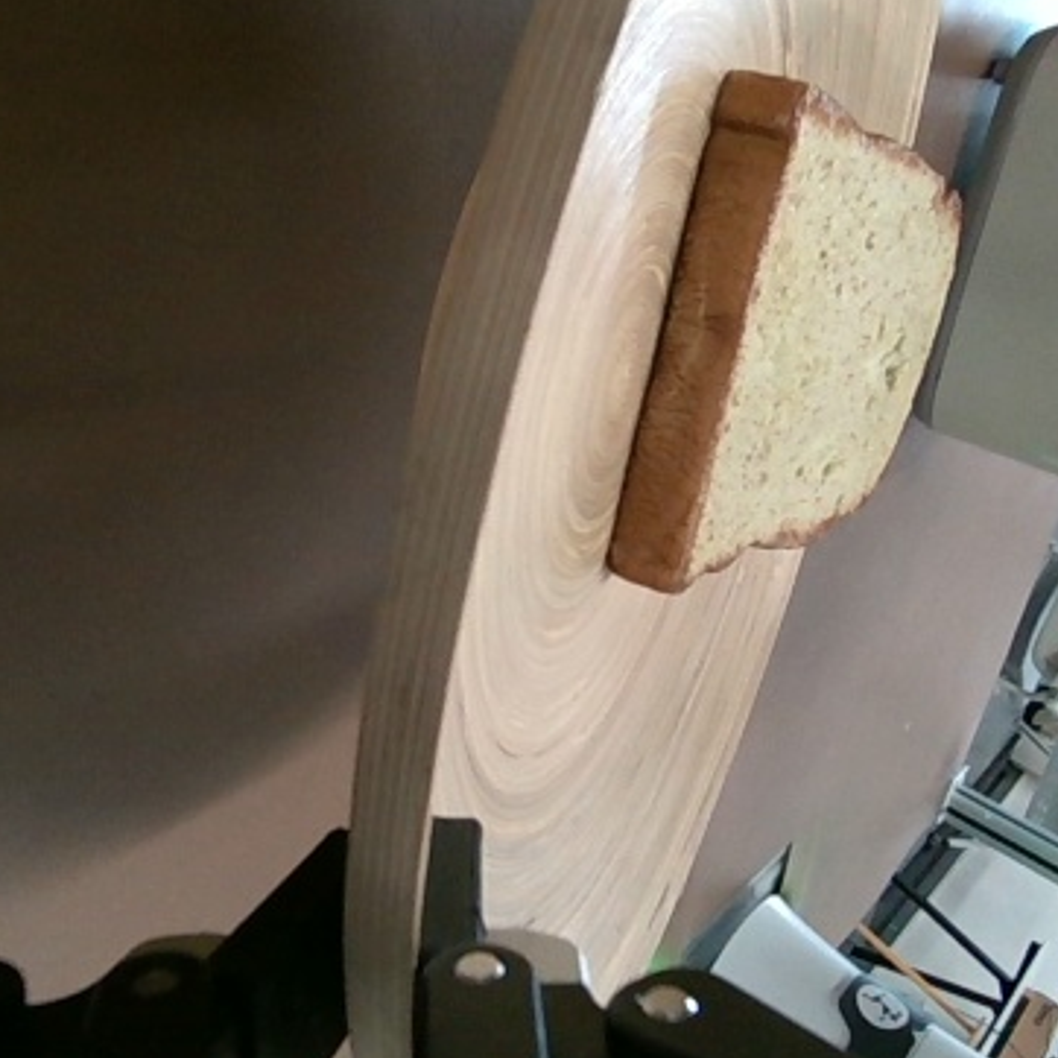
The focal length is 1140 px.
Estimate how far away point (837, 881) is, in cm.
109.8
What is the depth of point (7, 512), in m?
0.261
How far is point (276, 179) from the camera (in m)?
0.287
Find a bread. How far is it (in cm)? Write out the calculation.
Position in the image: (819, 241)
Edges: (746, 544), (850, 118)
Apparent span = √((850 − 746)² + (544 − 118)²) = 439 px
Real span ≈ 8.3 cm
Distance from the camera = focal length × real span ÷ apparent span = 1140 × 8.3 ÷ 439 = 21.6 cm
